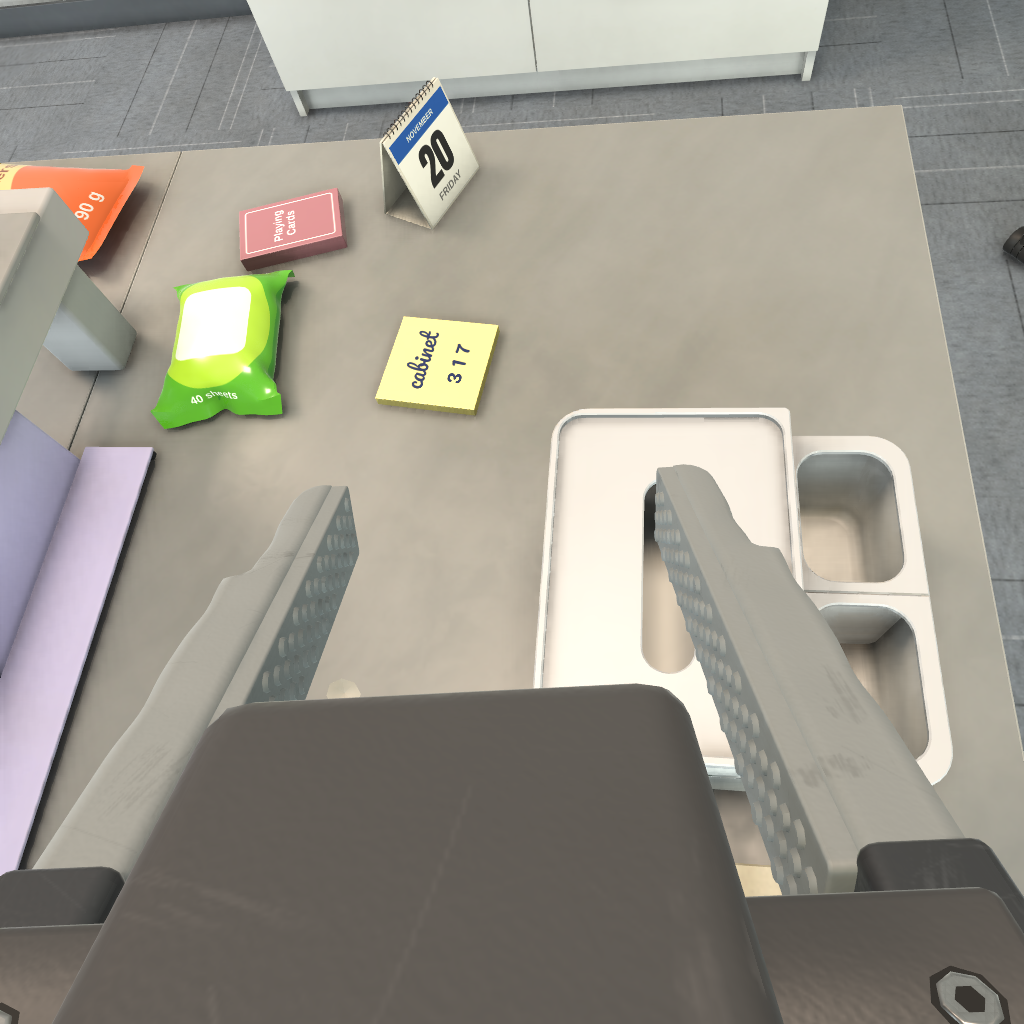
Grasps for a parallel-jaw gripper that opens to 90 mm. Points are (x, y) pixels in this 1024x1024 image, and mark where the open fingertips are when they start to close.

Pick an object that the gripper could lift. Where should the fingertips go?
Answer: [[383, 360], [497, 372]]

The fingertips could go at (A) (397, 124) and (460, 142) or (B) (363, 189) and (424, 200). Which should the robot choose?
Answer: A

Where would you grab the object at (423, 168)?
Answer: [[371, 168], [464, 112]]

